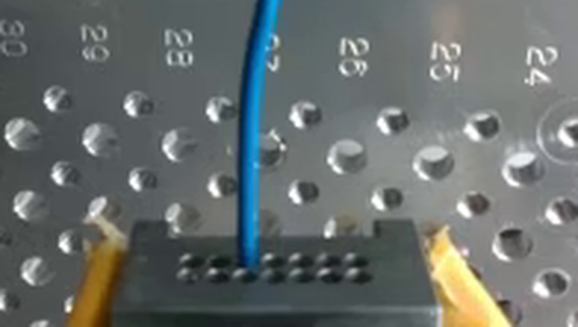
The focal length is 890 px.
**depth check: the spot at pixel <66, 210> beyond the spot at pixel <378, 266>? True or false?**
True.

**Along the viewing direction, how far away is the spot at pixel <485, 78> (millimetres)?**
196 millimetres.

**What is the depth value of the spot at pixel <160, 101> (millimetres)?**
208 millimetres.

